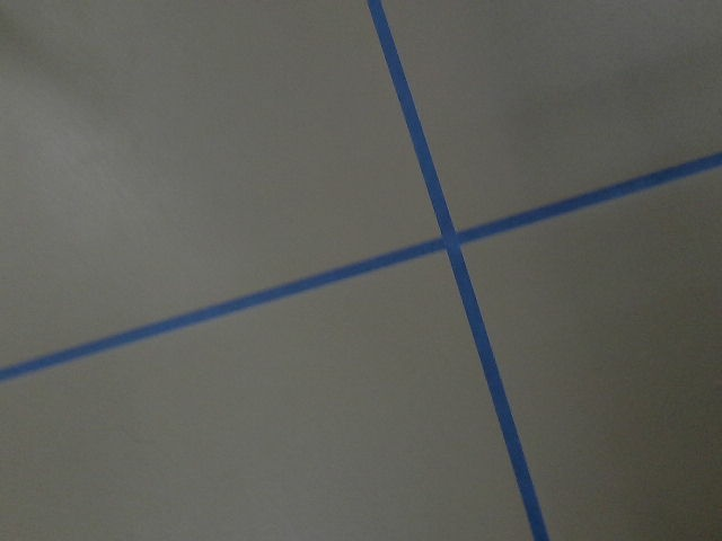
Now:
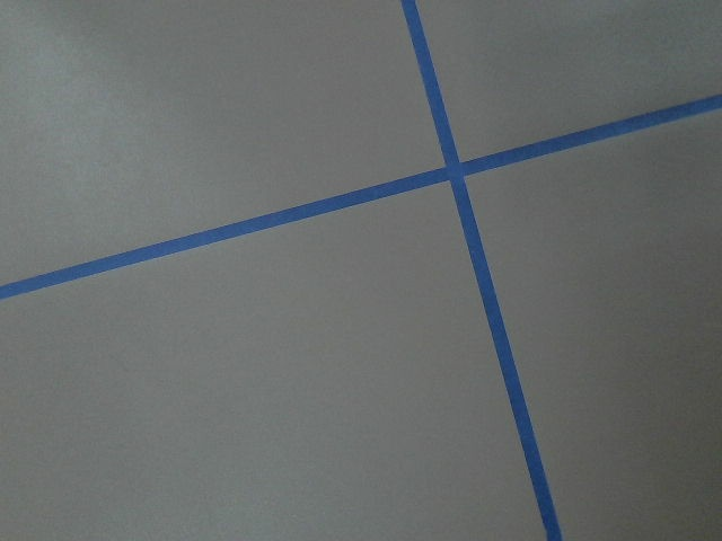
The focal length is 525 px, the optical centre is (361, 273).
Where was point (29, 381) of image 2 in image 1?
[48, 455]
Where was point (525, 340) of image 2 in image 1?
[527, 407]
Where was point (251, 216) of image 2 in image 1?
[254, 290]
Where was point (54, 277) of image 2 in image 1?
[69, 354]
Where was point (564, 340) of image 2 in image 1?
[566, 406]
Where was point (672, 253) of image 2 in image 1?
[672, 315]
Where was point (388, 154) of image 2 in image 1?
[385, 226]
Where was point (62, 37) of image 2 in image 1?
[69, 122]
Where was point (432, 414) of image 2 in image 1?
[438, 482]
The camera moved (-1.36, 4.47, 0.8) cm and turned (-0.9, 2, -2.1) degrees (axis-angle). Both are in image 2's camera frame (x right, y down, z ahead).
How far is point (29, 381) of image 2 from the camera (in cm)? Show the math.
In image 1: (48, 455)
Lens distortion: small
With the camera's turn undone = (48, 455) rotated by (0.9, -2, 2.1) degrees = (18, 438)
Parallax in y = 438 - 381 = 57 px
Pixels from centre = 438 - 273 = 165 px
Depth = (focal length * move down - pixels from centre * move ahead) / parallax = (525 * 4.47 - 165 * 0.8) / 57 = (2346.75 - 132) / 57 = 2214.75 / 57 = 38.9 cm
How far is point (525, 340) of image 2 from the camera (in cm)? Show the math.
In image 1: (527, 407)
Lens distortion: small
With the camera's turn undone = (527, 407) rotated by (0.9, -2, 2.1) degrees = (502, 403)
Parallax in y = 403 - 340 = 63 px
Pixels from centre = 403 - 273 = 130 px
Depth = (focal length * move down - pixels from centre * move ahead) / parallax = (525 * 4.47 - 130 * 0.8) / 63 = (2346.75 - 104) / 63 = 2242.75 / 63 = 35.6 cm
